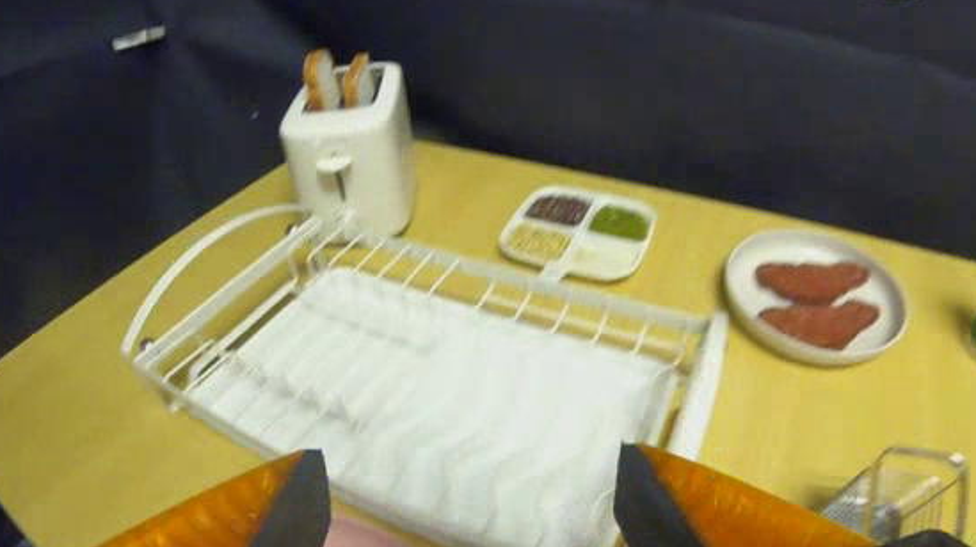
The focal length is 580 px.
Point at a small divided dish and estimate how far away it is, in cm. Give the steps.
Position in the image: (580, 233)
Edge pixels: (511, 221), (647, 248)
Span in the image = √((647 − 511)² + (248 − 221)²) = 139 px
Real span ≈ 15.5 cm
Distance = focal length × real span / span in the image = 580 × 15.5 / 139 = 64.7 cm
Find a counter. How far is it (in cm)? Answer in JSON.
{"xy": [921, 402], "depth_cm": 38.8}
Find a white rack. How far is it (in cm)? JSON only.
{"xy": [424, 368], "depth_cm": 47.2}
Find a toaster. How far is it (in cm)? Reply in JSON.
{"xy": [349, 144], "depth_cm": 56.2}
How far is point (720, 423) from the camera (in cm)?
41.0
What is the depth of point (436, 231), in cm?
67.0
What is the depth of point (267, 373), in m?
0.480
